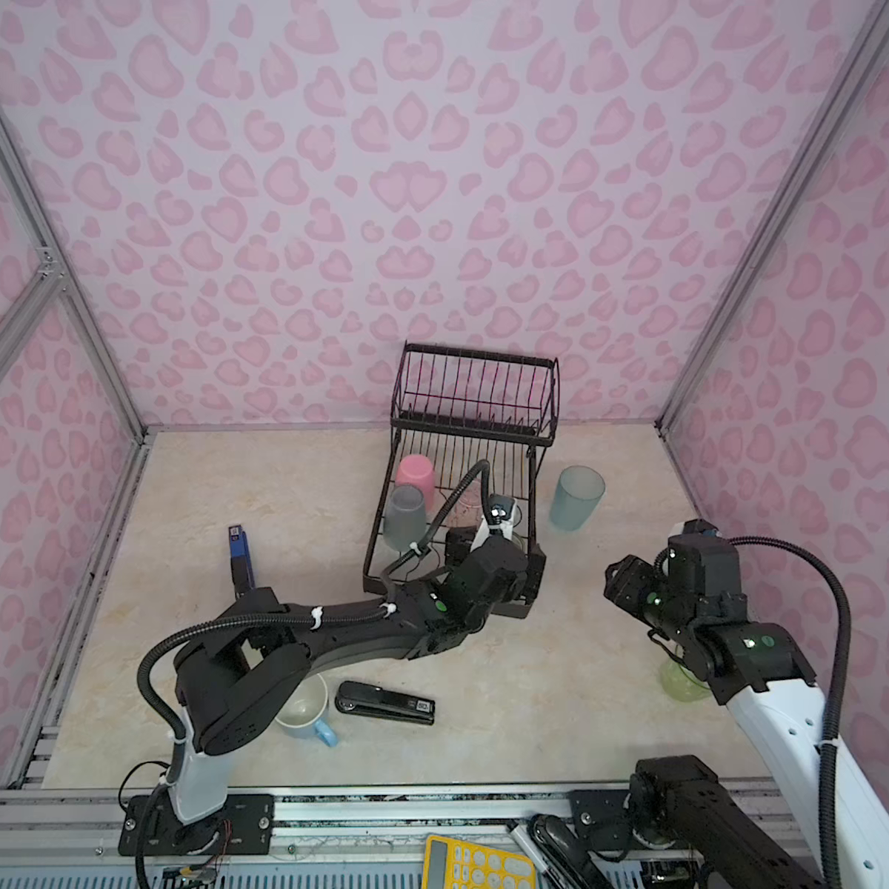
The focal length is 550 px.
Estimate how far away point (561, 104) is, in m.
0.804
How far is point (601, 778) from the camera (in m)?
0.802
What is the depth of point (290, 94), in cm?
79.2
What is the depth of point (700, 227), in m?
0.930
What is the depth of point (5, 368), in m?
0.790
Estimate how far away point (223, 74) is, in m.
0.772
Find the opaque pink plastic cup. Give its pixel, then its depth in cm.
(417, 470), 98.9 cm
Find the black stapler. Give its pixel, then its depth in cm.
(353, 696), 80.6 cm
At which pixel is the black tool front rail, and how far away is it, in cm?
(564, 856), 67.9 cm
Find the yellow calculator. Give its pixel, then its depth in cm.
(442, 856), 70.9 cm
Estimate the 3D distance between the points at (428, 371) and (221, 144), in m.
0.590
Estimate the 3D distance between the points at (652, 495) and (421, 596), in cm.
69.8
